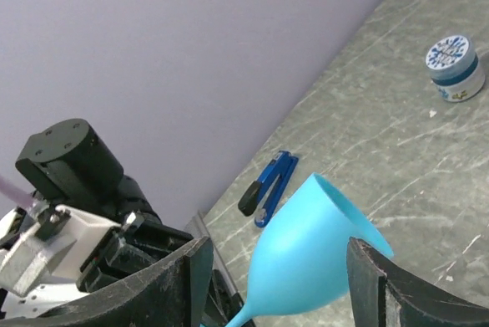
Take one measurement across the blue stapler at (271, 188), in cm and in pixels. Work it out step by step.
Actual size: about 5.5 cm
Edges: (257, 179), (281, 194)
Size in the image = sqrt((281 - 257)^2 + (194 - 179)^2) = 28 px
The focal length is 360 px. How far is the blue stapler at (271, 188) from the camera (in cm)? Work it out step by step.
Depth = focal length * actual size / size in the image = 360 * 5.5 / 28 = 70.7 cm
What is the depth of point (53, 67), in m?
0.593
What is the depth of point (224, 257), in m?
0.717
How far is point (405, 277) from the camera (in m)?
0.098
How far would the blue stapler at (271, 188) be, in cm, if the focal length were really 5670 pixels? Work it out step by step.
Depth = focal length * actual size / size in the image = 5670 * 5.5 / 28 = 1113.8 cm
